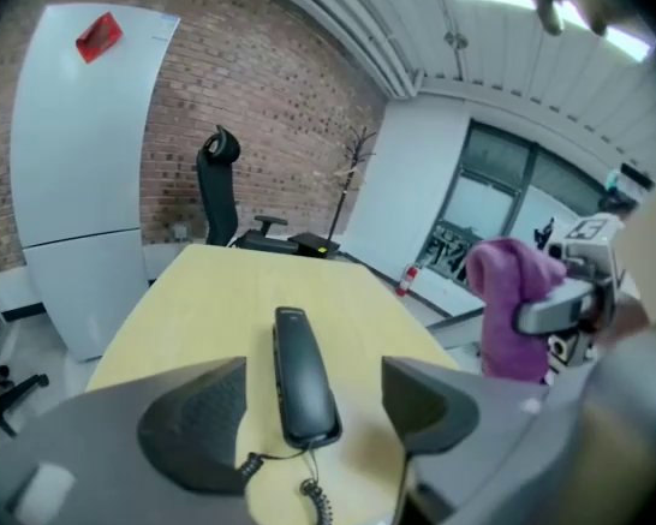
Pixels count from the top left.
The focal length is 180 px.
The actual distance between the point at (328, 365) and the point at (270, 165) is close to 1.7 m.
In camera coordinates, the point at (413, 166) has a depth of 2.2 m.
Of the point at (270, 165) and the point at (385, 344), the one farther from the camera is the point at (270, 165).
